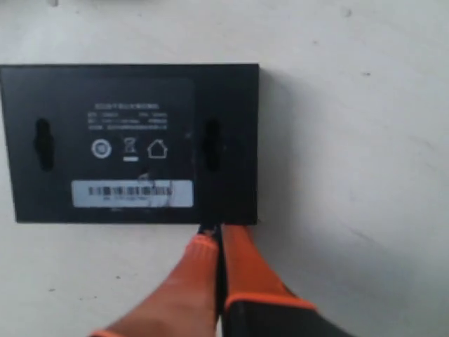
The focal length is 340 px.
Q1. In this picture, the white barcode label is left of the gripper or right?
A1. left

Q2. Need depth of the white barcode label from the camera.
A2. Roughly 11.4 cm.

